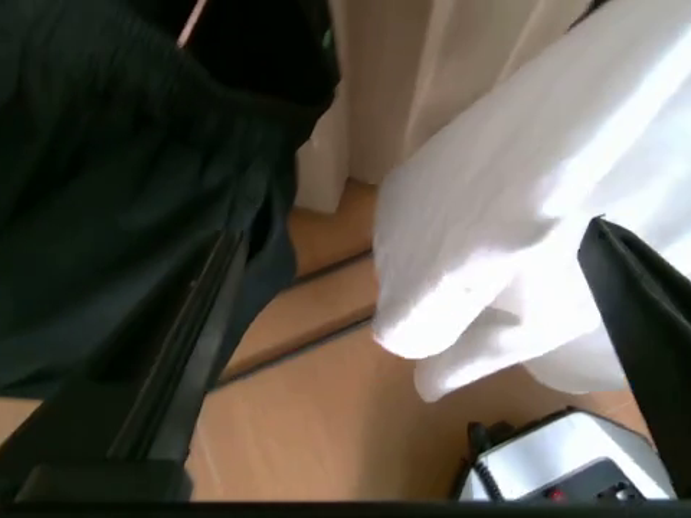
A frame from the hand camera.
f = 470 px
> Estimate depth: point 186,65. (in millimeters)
Around 203 mm.
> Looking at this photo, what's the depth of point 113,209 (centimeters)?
Around 20.2 cm.
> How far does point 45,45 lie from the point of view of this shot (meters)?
0.170 m, roughly.
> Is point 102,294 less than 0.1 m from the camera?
No.
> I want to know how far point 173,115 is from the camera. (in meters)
The depth is 0.215 m.
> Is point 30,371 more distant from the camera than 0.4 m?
No.
